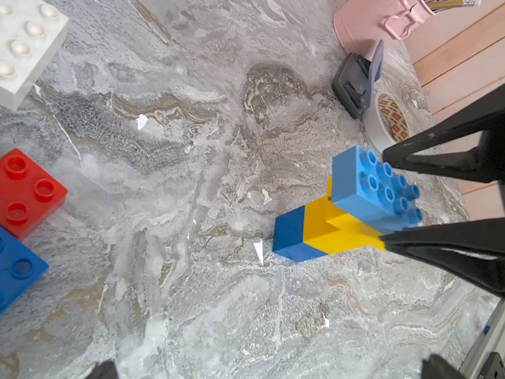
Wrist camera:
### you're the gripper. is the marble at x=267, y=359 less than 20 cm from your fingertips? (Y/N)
Y

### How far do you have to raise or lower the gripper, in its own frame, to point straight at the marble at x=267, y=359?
down 12.0 cm

